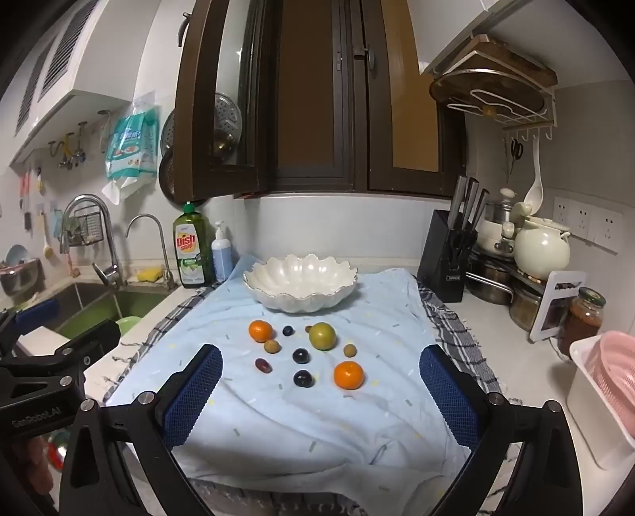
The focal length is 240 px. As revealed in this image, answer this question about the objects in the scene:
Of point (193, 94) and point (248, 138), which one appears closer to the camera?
point (193, 94)

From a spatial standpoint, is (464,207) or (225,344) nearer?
(225,344)

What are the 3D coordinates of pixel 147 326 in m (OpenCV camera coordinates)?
(-0.412, 0.126, 0.465)

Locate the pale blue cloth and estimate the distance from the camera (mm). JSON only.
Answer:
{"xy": [317, 428], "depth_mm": 262}

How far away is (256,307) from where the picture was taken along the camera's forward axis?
571mm

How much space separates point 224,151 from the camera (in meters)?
0.615

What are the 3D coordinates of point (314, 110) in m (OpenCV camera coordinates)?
(-0.022, -0.577, 0.728)

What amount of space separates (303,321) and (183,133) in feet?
1.559

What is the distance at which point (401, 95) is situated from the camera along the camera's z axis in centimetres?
62.7

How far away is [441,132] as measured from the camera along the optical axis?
66.4cm

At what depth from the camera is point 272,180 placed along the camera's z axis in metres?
0.817

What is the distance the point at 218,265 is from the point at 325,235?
340 millimetres

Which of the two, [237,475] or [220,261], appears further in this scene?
[220,261]

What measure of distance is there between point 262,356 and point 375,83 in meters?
0.840

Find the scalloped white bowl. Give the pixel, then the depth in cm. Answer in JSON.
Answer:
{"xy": [300, 284], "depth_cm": 69.1}

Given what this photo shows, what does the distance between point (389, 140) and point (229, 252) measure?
61.7cm

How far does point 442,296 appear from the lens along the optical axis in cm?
59.1

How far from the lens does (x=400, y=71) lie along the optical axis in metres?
0.591

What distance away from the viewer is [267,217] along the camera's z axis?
28.24 inches
